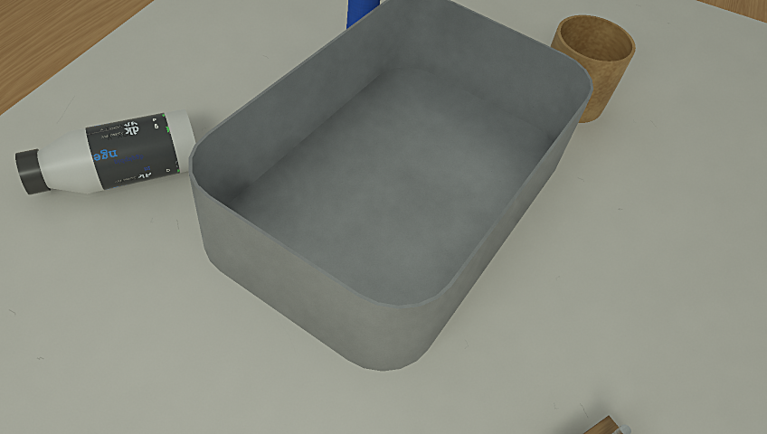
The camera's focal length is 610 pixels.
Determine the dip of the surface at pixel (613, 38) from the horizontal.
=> 90 degrees
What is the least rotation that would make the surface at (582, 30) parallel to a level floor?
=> 90 degrees
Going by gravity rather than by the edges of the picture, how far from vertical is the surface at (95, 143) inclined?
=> 72 degrees
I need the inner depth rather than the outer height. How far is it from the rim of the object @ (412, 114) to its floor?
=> 77 mm
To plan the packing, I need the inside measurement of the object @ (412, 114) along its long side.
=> 277 mm
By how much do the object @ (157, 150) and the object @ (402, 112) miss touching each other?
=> 29 mm
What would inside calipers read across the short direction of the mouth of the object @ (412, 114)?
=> 179 mm
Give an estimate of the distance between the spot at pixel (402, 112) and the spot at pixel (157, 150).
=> 209 mm
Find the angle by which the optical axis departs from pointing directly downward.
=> 39 degrees
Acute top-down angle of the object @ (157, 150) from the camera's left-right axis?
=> 24 degrees
